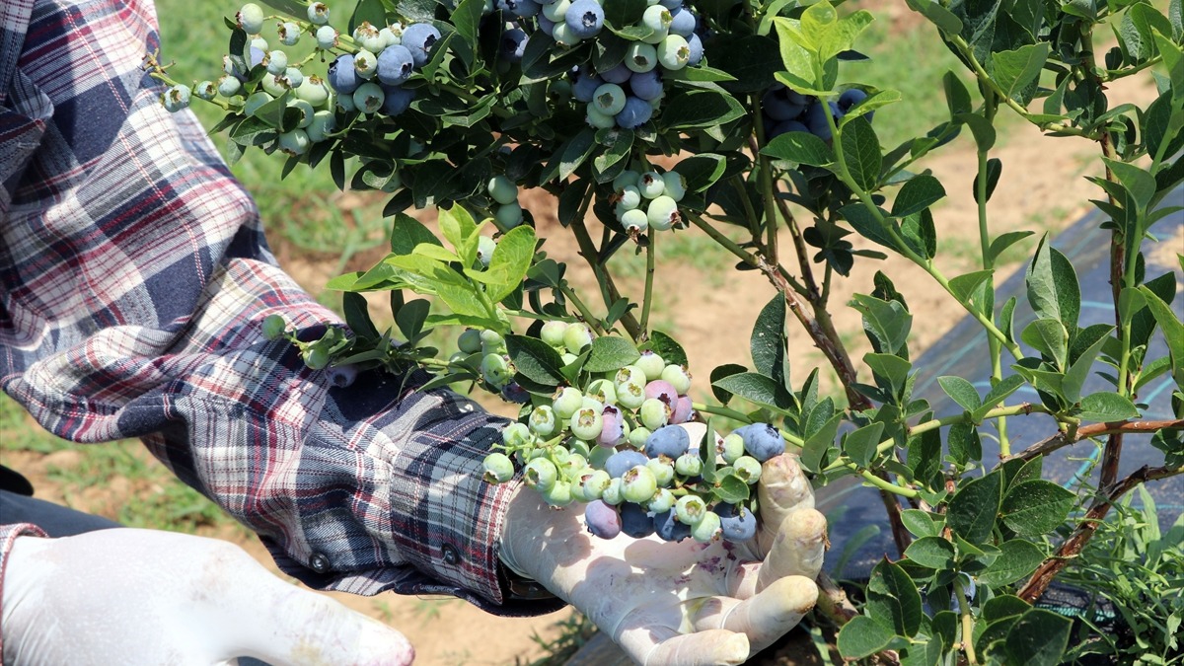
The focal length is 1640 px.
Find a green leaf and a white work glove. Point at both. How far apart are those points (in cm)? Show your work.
Green leaf: pixel (1054, 286), depth ≈ 82.3 cm
White work glove: pixel (681, 573), depth ≈ 90.2 cm
Gap in the image plane ≈ 24.1 cm
Depth gap = 90.2 − 82.3 = 7.9 cm
Distance = √(gap in the image plane² + depth gap²) = √(24.1² + 7.9²) = 25.4 cm
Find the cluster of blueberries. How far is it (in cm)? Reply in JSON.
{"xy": [627, 449], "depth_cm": 79.0}
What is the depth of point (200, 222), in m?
1.155
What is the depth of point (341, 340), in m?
0.966
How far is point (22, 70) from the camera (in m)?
1.134
